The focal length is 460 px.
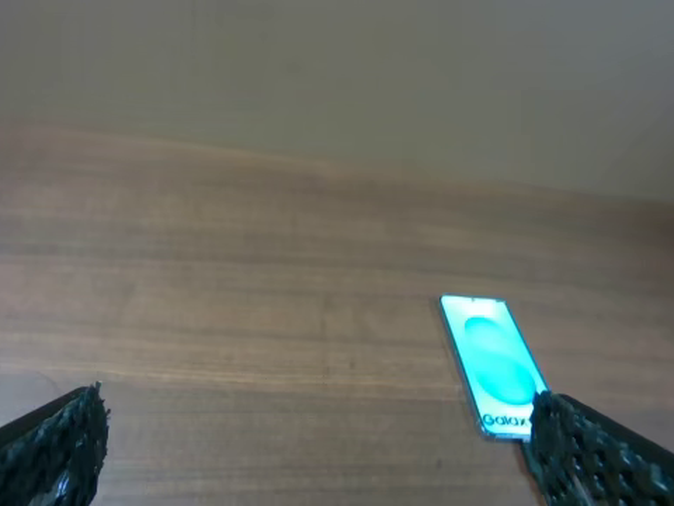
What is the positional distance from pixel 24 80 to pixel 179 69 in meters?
0.189

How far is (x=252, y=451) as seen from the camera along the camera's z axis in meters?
0.291

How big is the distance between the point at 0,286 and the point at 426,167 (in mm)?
528

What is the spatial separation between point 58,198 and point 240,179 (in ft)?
0.653

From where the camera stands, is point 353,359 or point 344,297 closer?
point 353,359

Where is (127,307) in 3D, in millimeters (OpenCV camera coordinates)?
(-171, 44, 365)

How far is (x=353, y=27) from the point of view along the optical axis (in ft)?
1.773

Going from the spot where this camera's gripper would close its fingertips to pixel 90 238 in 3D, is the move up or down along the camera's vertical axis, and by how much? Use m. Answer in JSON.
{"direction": "up", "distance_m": 0.048}

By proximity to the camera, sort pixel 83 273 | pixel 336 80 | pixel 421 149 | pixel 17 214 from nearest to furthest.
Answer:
1. pixel 83 273
2. pixel 17 214
3. pixel 336 80
4. pixel 421 149

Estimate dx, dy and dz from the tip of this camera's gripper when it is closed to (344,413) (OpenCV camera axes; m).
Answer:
(0.008, 0.081, 0.231)

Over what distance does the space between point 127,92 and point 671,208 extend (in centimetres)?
83.7

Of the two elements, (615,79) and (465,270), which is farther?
(615,79)

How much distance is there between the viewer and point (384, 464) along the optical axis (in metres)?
0.302

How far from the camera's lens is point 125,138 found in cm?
58.6

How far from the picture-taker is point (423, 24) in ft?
1.788

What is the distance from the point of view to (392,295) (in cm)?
43.9

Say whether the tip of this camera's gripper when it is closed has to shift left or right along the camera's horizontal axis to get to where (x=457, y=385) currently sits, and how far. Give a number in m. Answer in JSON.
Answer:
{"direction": "right", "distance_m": 0.099}

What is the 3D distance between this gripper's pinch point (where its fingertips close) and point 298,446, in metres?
0.226

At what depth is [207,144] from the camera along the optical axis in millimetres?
614

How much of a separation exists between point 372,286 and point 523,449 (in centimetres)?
18.8

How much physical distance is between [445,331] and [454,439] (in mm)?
110

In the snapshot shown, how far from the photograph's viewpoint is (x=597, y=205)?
0.697 metres

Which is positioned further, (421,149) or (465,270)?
(421,149)

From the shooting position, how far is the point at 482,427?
333mm

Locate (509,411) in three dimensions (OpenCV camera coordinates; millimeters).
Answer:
(131, 120, 346)

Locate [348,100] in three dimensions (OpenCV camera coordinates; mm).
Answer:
(15, -199, 596)

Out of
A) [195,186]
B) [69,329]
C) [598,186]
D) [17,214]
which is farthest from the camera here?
[598,186]
